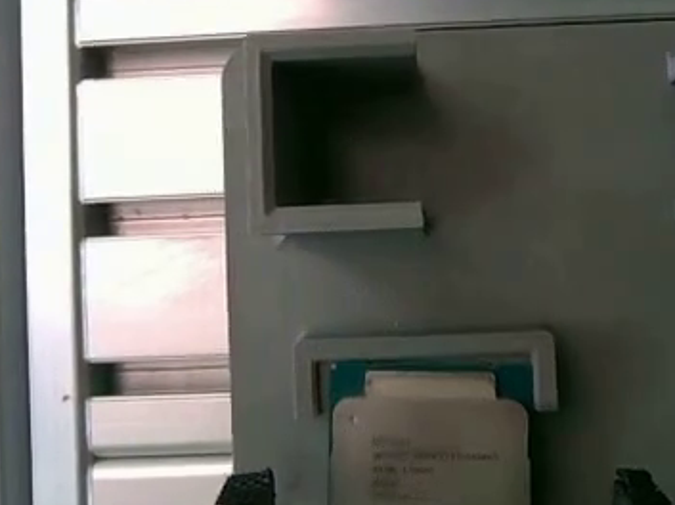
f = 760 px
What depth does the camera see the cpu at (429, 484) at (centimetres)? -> 16.7 cm.
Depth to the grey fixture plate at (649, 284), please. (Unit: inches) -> 6.9 in.
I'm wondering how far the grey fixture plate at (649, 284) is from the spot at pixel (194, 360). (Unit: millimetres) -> 113 mm.
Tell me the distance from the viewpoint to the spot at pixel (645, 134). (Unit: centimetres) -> 17.5 cm.
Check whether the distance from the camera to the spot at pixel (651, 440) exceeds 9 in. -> No.
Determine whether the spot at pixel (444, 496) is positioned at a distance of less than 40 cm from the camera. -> Yes.
